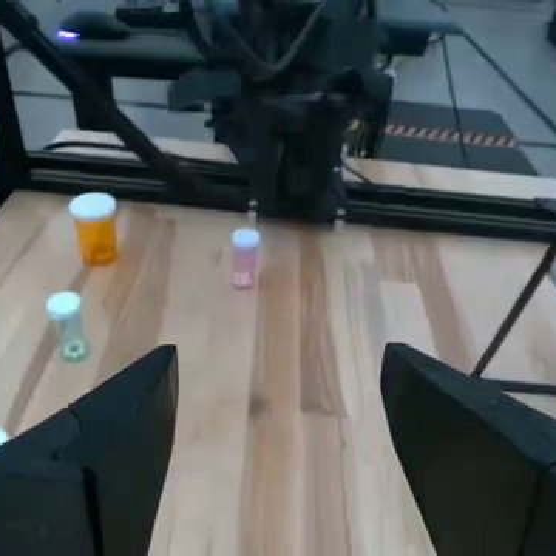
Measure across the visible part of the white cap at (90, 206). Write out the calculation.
Actual size ≈ 4.5 cm
Opposite edges: (70, 206), (115, 206)
Apparent size = 115 - 70 = 45 px
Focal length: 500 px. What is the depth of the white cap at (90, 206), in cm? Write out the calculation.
Distance = focal length × actual size / apparent size = 500 × 4.5 / 45 = 50.0 cm
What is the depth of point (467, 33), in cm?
447.2
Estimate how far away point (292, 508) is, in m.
0.356
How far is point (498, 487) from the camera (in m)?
0.066
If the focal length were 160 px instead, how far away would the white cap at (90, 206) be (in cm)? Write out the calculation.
Distance = focal length × actual size / apparent size = 160 × 4.5 / 45 = 16.0 cm
